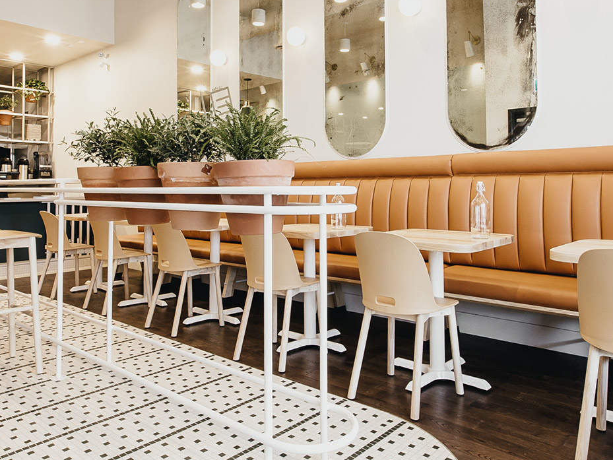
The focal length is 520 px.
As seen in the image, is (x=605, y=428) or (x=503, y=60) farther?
(x=503, y=60)

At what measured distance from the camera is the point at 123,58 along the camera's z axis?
270 inches

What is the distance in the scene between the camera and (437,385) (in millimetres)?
2872

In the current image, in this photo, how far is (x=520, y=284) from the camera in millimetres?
3005

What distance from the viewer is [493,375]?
9.90 ft

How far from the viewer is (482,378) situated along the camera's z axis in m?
2.94

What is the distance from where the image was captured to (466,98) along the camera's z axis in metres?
3.81

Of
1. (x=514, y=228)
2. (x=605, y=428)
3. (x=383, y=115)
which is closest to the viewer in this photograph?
(x=605, y=428)

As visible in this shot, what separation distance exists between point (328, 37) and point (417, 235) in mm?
2489

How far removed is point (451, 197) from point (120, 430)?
8.56 feet

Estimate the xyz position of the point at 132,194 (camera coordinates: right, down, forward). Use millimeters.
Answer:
(-736, -154, 2171)

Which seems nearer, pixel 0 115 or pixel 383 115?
pixel 383 115

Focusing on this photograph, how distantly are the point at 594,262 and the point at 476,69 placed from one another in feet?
7.37

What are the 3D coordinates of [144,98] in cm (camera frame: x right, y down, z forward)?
(-209, -171, 656)

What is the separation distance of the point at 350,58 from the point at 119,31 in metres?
4.00

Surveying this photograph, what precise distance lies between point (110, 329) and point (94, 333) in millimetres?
1364

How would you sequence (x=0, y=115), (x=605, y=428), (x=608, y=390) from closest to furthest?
1. (x=605, y=428)
2. (x=608, y=390)
3. (x=0, y=115)

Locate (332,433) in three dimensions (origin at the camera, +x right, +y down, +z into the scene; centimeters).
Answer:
(11, 85, 227)

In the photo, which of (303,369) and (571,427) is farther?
(303,369)

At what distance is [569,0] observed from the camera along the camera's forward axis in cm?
333

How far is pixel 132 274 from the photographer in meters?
6.15

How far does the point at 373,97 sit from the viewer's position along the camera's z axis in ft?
14.3

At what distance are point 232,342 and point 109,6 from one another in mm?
5536
